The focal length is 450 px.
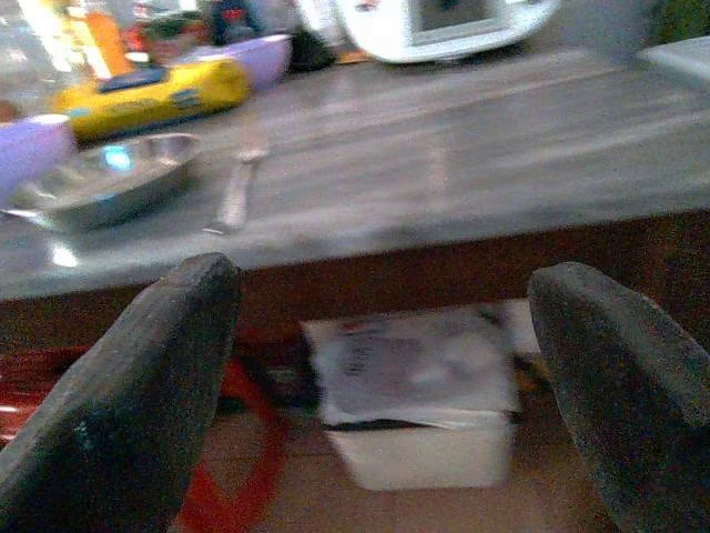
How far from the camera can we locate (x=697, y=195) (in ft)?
0.826

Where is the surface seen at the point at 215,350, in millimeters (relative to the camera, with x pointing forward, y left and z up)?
(85, 26, -17)

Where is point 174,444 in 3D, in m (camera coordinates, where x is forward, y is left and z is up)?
(0.069, 0.027, -0.029)

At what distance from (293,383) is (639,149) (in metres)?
0.886

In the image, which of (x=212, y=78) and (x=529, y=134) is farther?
(x=212, y=78)

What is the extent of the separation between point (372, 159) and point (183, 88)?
33.0 centimetres

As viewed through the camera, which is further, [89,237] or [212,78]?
[212,78]

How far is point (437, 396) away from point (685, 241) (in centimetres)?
53.4

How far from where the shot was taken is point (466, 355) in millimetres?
790

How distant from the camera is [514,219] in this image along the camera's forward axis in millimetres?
269

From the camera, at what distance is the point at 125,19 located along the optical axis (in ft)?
2.463

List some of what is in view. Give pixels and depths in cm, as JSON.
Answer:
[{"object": "fork", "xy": [236, 189], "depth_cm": 38.9}]

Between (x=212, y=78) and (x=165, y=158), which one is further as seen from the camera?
(x=212, y=78)

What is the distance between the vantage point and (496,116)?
41.7 cm

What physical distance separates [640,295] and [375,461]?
2.783ft

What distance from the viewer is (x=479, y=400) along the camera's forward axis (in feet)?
2.358

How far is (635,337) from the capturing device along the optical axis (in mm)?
69

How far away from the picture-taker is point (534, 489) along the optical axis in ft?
2.747
